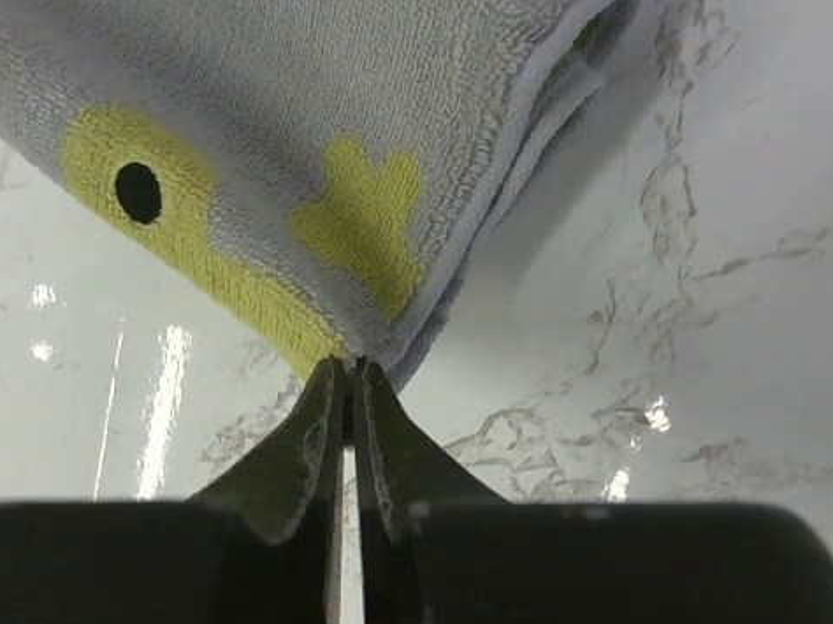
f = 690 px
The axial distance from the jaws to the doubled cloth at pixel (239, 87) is 7.3 cm.
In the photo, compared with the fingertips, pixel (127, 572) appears lower.
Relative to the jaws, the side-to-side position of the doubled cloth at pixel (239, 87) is 2.8 cm left.
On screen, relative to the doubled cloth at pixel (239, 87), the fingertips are lower.
